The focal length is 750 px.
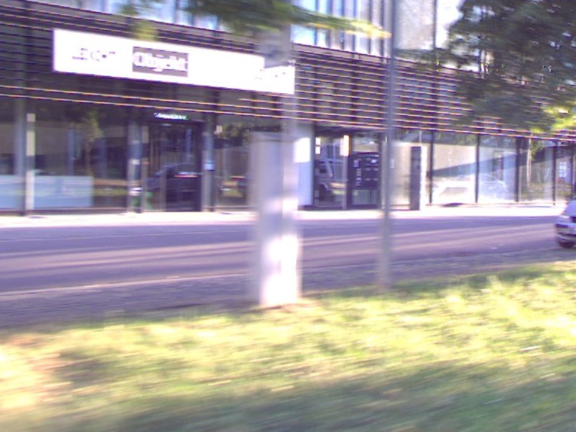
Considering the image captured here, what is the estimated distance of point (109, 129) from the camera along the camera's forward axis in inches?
1057

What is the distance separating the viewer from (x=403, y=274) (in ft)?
32.3

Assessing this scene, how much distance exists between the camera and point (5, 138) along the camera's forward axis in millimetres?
21850

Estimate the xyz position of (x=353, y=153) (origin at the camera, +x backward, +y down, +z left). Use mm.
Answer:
(-24678, -2022, -2206)

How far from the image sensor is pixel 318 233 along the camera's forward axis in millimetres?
16670

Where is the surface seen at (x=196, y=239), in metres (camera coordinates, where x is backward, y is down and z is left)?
(-15.07, 0.44, 1.79)

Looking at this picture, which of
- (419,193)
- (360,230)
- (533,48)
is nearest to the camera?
(533,48)

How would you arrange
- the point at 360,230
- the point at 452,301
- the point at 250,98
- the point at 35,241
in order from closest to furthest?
1. the point at 452,301
2. the point at 35,241
3. the point at 360,230
4. the point at 250,98

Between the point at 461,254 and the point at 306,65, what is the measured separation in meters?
11.4

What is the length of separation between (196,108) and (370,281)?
12547mm

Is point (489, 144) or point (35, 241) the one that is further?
point (489, 144)

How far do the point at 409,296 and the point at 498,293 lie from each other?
1014mm

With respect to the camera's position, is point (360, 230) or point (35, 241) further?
point (360, 230)

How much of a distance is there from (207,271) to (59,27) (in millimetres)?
9618

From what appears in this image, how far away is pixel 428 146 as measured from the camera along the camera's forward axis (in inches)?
1202

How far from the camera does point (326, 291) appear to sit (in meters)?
8.46

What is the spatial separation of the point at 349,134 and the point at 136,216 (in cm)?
839

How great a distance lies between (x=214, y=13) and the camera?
5.62 metres

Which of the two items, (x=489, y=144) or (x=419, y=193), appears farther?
(x=489, y=144)

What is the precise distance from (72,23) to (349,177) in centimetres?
987

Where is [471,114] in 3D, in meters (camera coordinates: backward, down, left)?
(-9.24, -1.23, -2.33)

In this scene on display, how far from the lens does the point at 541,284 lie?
29.3ft

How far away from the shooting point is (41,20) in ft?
61.1
